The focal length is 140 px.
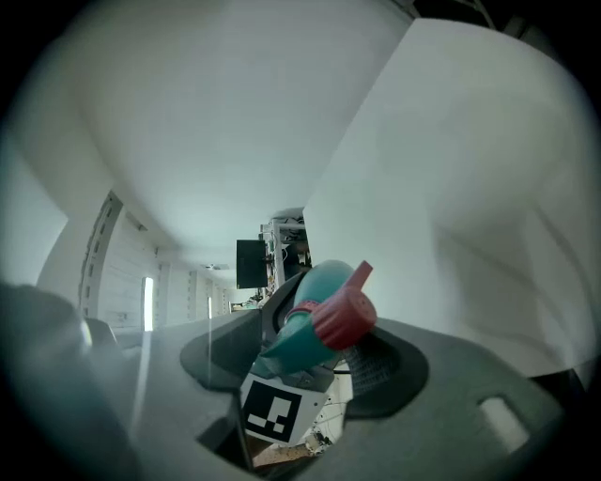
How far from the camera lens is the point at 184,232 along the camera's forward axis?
1731mm

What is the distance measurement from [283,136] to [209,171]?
0.698 metres

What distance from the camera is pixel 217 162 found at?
987 millimetres

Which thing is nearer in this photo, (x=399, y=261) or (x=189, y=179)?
(x=399, y=261)

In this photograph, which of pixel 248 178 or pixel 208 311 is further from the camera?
pixel 208 311

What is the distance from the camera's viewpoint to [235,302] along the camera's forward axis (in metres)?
4.656

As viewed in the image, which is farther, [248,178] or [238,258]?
[238,258]

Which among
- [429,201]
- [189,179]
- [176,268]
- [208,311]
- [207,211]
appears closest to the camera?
[429,201]

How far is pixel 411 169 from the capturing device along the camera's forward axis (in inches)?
7.83

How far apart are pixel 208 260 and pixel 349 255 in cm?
277.6

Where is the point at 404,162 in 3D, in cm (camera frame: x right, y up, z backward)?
(18.8, 14.7, -21.1)

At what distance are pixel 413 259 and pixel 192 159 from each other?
1456 mm

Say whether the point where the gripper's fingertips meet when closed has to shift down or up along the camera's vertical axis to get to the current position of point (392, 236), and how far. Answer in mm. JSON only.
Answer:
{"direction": "up", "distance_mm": 64}

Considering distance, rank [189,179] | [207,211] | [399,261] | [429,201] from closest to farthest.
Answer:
1. [429,201]
2. [399,261]
3. [189,179]
4. [207,211]

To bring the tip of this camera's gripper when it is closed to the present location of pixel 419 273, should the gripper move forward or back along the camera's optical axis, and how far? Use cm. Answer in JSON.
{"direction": "forward", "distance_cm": 8.8}

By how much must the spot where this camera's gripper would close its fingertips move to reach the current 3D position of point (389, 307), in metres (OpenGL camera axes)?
(0.180, -0.079, -0.138)

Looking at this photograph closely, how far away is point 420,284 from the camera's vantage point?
19.1 cm

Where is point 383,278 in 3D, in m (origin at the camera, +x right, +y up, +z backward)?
(0.166, -0.076, -0.265)

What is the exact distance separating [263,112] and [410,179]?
3.303 ft

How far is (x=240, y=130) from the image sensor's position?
31.37 inches

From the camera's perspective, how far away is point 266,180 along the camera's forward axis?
1.291 m

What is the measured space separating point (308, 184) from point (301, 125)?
0.640 m

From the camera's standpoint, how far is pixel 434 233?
172mm

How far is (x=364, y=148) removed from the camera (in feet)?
0.997

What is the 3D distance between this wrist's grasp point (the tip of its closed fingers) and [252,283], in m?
1.577

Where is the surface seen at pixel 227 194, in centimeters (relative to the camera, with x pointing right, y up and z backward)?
(-78.8, 49.1, -134.0)

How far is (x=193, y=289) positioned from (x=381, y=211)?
4578 mm
